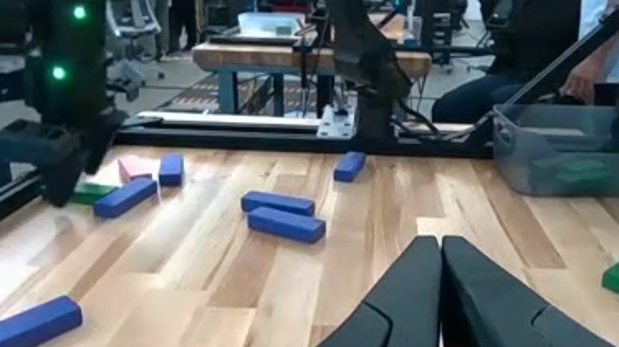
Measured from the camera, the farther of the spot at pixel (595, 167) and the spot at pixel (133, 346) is the spot at pixel (595, 167).
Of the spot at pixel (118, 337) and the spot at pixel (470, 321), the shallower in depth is the spot at pixel (470, 321).
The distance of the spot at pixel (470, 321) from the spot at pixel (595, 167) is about 23.2 in.
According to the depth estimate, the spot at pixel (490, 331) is 2.6 in from the camera.
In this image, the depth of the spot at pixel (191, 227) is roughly 21.9 in.
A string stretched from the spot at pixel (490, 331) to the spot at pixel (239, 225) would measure 19.8 in.
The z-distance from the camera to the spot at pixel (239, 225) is 22.0 in.
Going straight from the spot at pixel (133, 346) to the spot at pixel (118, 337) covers 0.7 in.
